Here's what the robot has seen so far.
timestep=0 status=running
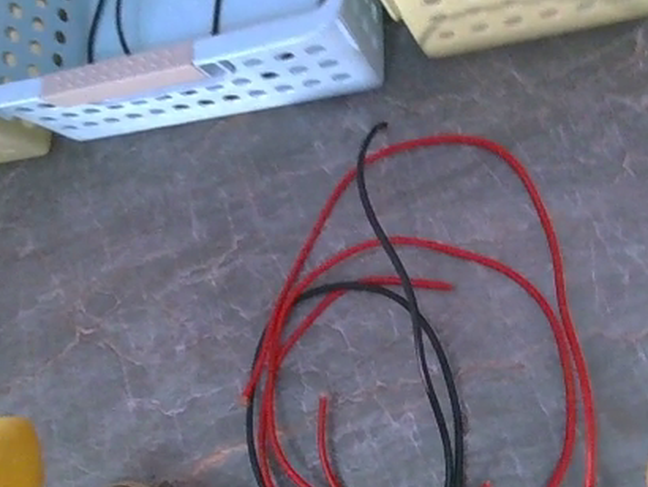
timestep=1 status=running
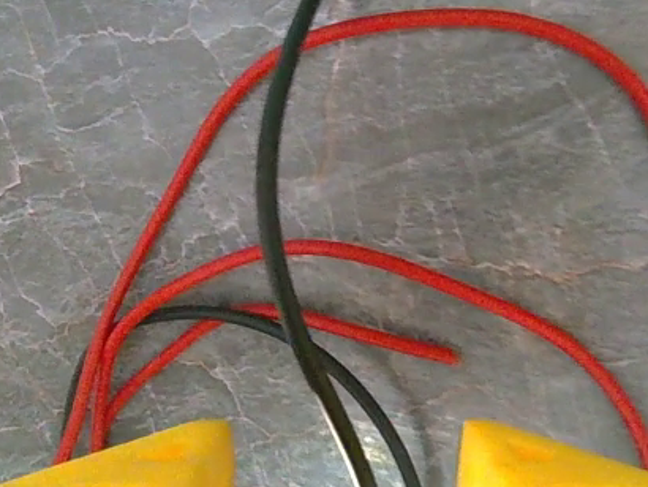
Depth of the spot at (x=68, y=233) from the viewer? 6.0 inches
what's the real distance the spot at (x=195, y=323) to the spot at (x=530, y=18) 3.9 inches
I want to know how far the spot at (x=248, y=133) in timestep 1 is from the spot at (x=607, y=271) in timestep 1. 3.1 inches
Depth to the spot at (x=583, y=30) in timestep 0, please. 10.7 inches
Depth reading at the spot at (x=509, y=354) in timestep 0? 10.1 inches
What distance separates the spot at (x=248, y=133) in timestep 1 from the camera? 5.2 inches
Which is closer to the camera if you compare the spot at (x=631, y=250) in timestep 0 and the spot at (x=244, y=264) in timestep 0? the spot at (x=631, y=250) in timestep 0
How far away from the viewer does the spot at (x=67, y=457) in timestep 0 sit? 13.0 inches
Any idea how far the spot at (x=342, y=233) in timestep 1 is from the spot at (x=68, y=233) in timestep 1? 2.7 inches
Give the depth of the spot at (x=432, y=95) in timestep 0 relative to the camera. 11.5 inches
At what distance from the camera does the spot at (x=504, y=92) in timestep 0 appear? 11.0 inches
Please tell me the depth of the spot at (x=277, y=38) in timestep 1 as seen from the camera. 5.0 inches
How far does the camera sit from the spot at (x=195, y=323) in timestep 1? 5.9 inches
